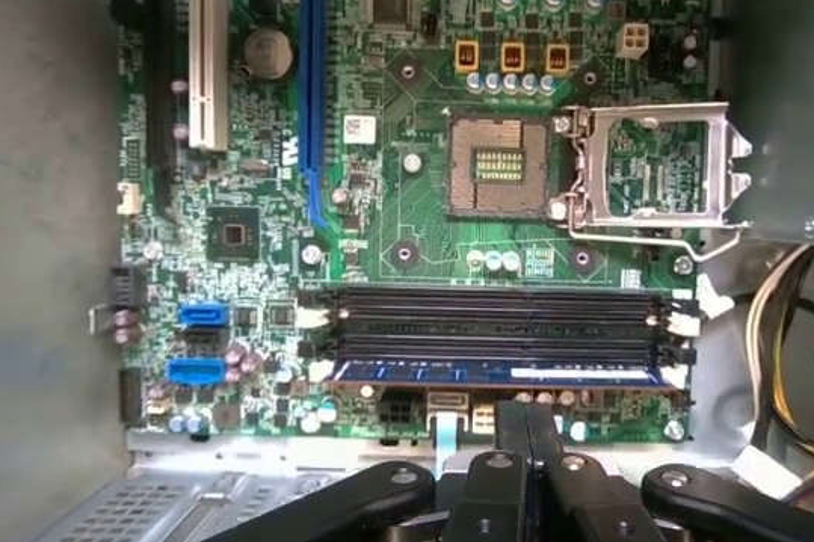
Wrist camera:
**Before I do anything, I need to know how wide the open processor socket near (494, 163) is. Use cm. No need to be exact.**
4

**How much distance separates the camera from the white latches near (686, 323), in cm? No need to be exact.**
24

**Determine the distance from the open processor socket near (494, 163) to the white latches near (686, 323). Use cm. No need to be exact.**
10

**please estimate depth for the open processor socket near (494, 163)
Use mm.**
247

